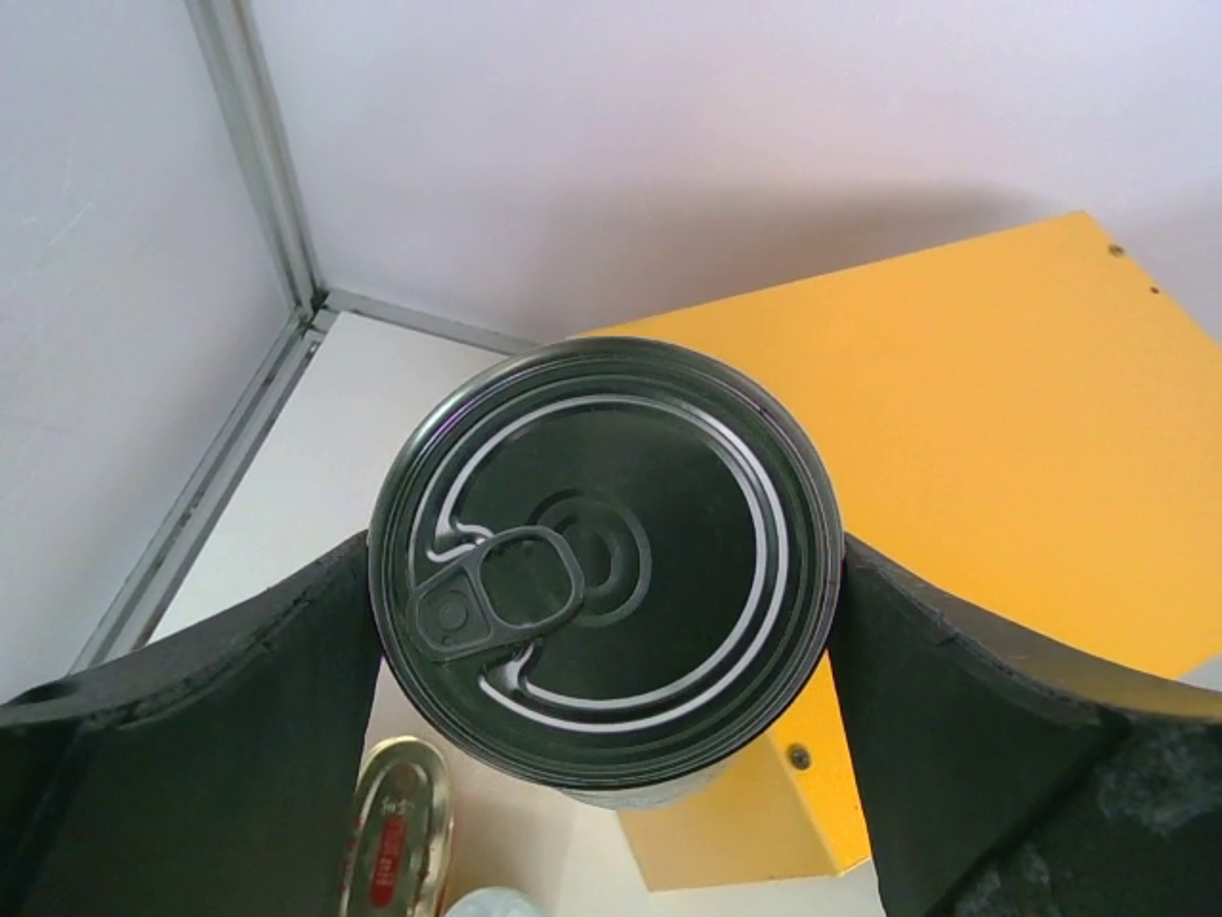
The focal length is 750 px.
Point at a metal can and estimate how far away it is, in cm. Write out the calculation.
Location: (608, 539)
Edge pixels: (385, 486), (824, 642)
Size in the image = √((824 − 385)² + (642 − 486)²) = 466 px
Real size ≈ 8.1 cm
Depth = focal length × real size ÷ size in the image = 750 × 8.1 ÷ 466 = 13.0 cm
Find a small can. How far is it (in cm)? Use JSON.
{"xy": [396, 860], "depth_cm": 45.7}
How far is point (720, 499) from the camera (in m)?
0.130
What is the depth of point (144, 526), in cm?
64.4
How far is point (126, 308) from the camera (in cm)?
55.0
